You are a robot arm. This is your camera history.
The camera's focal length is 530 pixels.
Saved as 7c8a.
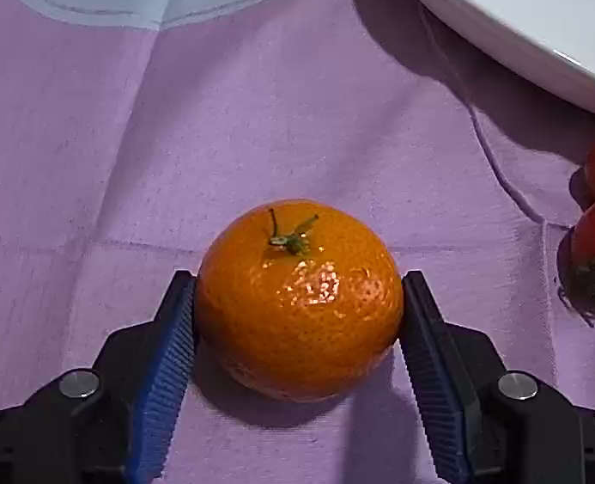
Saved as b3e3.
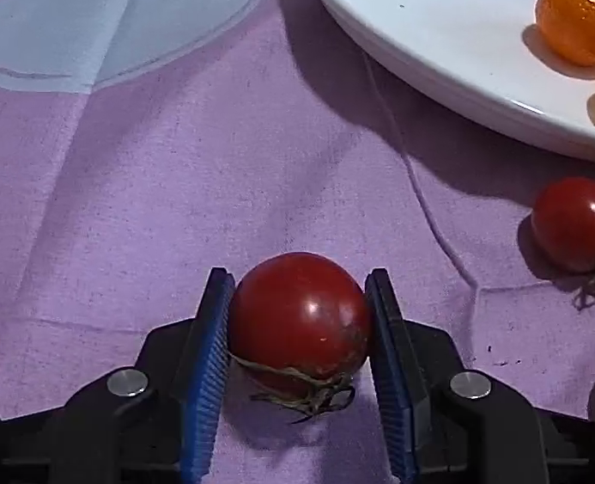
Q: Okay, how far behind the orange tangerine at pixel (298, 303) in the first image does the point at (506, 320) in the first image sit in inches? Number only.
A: 1.6
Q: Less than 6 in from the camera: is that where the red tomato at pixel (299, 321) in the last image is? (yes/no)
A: Yes.
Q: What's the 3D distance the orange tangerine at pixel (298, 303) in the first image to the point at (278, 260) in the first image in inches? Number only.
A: 0.4
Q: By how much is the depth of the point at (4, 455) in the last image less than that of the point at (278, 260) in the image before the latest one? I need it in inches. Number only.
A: 1.5
